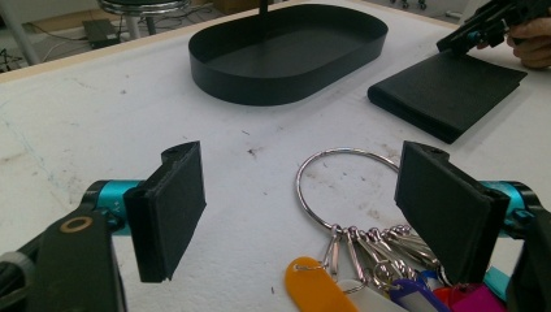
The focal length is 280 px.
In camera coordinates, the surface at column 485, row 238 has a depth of 0.069 m.
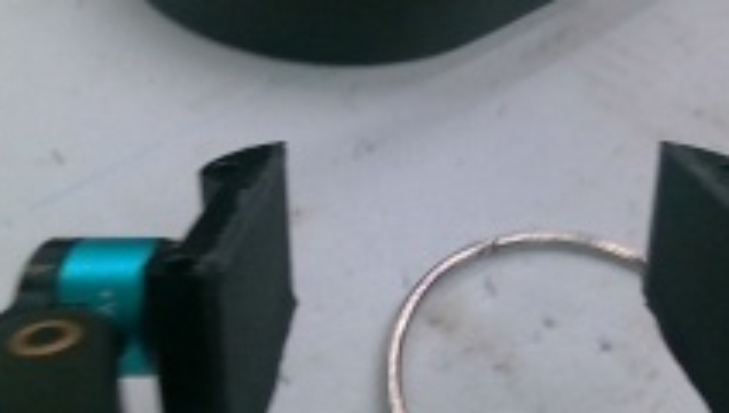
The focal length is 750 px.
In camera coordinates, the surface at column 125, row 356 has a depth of 0.080 m.
